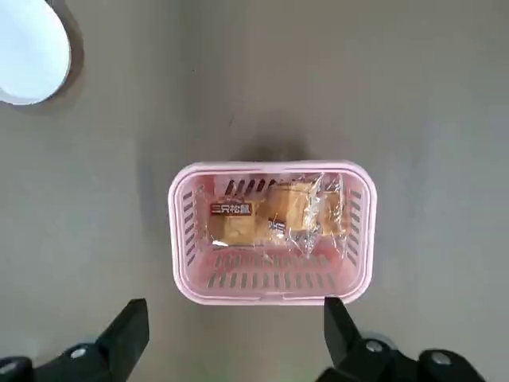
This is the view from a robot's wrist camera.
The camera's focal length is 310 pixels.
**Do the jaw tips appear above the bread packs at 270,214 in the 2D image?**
No.

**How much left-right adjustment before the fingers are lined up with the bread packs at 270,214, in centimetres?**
Right 3.1 cm.

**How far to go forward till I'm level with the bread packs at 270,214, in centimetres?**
31.8 cm.

